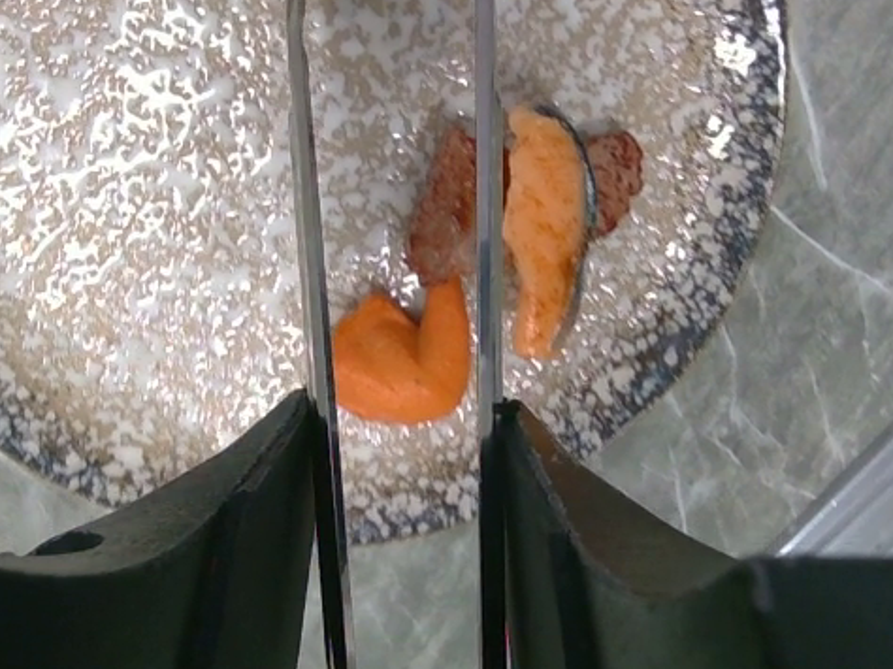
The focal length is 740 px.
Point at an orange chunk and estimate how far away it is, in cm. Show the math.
Position in the image: (400, 370)
Endpoints: (336, 361), (469, 345)
Size in pixels = √((469 - 336)² + (361 - 345)²) = 134 px
Physical size ≈ 4.1 cm
Depth = focal length · physical size / size in pixels = 740 · 4.1 / 134 = 22.6 cm
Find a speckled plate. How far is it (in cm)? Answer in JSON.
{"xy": [70, 200], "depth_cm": 21.1}
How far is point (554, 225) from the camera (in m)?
0.212
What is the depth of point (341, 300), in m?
0.236
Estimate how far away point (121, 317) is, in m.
0.226
